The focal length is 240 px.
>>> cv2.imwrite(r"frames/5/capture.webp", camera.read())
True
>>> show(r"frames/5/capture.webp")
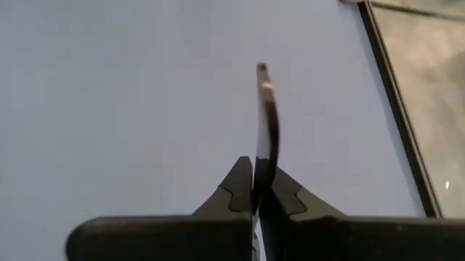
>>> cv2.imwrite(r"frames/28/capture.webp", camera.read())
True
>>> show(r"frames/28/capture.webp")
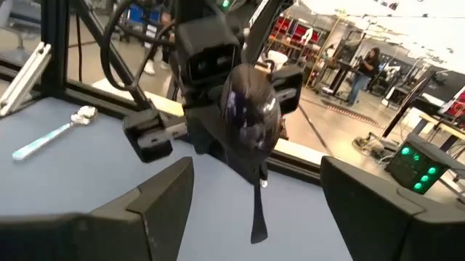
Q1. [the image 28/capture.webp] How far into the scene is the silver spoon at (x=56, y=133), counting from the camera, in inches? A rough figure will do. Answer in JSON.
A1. {"estimate_in": 15}

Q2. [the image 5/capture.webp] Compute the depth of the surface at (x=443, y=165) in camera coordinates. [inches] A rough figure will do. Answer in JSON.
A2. {"estimate_in": 19}

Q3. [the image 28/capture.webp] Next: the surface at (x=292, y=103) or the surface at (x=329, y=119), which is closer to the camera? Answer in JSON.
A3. {"estimate": "surface at (x=292, y=103)"}

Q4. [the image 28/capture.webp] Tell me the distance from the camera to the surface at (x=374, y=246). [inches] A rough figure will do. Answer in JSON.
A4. {"estimate_in": 3}

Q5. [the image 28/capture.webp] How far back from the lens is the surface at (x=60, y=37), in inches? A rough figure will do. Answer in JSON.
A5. {"estimate_in": 18}

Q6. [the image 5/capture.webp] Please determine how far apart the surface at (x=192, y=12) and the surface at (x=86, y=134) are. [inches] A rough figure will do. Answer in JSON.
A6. {"estimate_in": 10}

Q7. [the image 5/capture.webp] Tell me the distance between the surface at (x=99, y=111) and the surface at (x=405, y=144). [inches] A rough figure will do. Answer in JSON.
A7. {"estimate_in": 21}

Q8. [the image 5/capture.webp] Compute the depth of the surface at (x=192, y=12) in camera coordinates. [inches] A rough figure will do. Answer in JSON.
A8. {"estimate_in": 16}

